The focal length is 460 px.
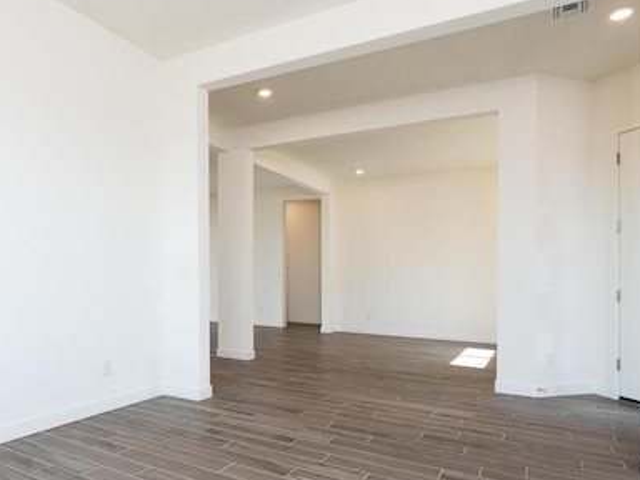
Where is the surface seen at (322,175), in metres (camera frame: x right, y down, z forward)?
(-0.03, -1.09, 8.32)

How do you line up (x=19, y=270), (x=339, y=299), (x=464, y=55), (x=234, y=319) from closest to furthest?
(x=19, y=270)
(x=464, y=55)
(x=234, y=319)
(x=339, y=299)

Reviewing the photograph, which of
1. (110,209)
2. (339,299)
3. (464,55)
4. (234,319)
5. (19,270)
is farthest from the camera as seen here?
(339,299)

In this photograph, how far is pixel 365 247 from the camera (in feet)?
28.9

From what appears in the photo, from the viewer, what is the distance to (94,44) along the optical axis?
3.32m

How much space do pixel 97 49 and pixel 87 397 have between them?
8.52ft

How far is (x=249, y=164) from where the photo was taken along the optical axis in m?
5.83

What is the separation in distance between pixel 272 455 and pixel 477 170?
21.9 feet

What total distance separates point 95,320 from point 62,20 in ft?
6.97

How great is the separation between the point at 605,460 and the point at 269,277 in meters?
6.88

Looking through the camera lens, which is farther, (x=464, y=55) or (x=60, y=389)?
(x=464, y=55)

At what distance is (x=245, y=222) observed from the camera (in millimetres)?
5617

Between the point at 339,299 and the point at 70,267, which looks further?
the point at 339,299

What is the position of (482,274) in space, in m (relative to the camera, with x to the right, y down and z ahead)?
(2.53, 0.59, 8.09)

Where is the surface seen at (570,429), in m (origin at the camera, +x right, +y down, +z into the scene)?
(1.69, 1.32, 3.49)

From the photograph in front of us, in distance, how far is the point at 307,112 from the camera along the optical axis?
538 centimetres

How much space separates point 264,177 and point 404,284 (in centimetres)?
309

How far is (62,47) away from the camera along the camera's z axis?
10.0ft

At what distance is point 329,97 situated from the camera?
16.2 feet

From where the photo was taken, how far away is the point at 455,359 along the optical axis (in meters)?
6.23

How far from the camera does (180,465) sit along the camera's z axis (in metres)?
2.38

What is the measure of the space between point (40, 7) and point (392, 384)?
426 cm

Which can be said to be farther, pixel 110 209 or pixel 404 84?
pixel 404 84
